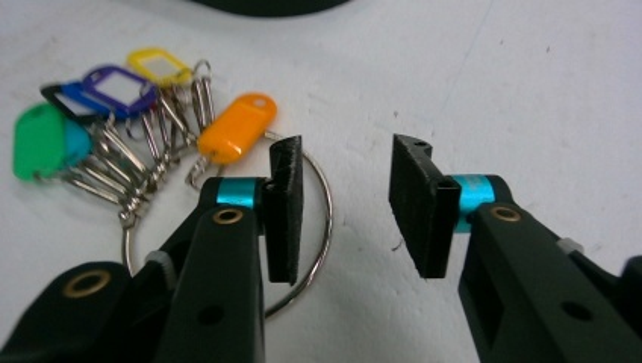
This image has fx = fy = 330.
* **pixel (327, 112) camera range (millimeters):** 166
* **lens-to-pixel (87, 167) distance (millimeters):** 142
* **lens-to-pixel (274, 312) distance (millimeters):** 115
* **viewer distance to pixel (533, 94) (millimeters):** 171
